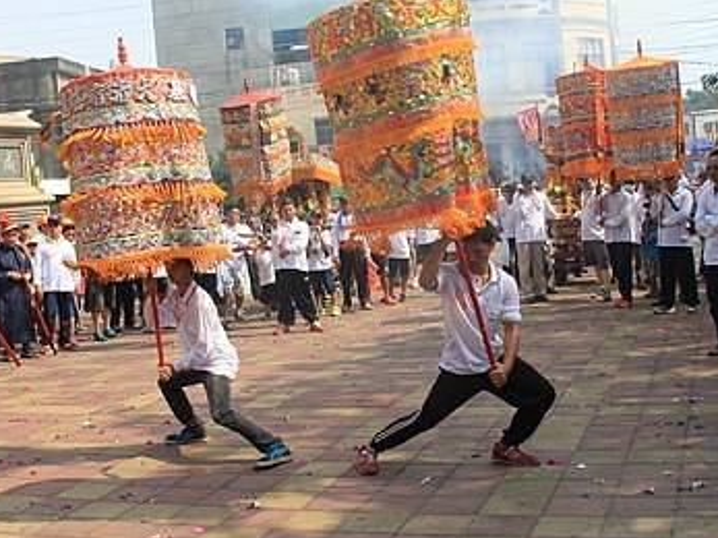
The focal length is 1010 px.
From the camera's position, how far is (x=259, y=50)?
180 feet

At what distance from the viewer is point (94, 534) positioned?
5.35 m

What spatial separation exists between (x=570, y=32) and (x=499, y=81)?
263 inches

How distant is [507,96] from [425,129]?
149 feet

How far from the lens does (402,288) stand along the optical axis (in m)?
16.5

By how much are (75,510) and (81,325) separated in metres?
11.8

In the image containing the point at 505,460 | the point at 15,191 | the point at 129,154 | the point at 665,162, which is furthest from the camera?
the point at 15,191

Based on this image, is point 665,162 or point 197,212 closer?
point 197,212

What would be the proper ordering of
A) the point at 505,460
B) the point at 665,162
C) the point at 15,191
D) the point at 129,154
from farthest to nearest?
1. the point at 15,191
2. the point at 665,162
3. the point at 129,154
4. the point at 505,460

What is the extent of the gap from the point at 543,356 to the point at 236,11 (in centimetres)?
4896

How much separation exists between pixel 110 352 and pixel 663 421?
311 inches

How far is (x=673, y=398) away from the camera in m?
7.38

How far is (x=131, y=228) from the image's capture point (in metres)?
7.07

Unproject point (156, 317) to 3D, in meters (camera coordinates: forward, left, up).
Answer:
(7.26, 1.46, -0.35)

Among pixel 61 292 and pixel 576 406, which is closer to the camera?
pixel 576 406

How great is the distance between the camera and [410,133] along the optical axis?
5.97 meters

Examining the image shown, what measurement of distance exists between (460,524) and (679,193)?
23.5 feet

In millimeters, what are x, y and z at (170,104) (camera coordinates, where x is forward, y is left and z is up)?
(7317, 1376, 1203)

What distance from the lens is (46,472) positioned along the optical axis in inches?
264

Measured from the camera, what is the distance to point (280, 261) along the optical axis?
44.0 feet

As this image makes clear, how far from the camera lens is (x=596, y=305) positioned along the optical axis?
13.3 metres

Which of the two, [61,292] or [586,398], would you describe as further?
[61,292]

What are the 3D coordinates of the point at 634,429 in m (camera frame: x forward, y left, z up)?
(6.60, -1.77, -1.03)
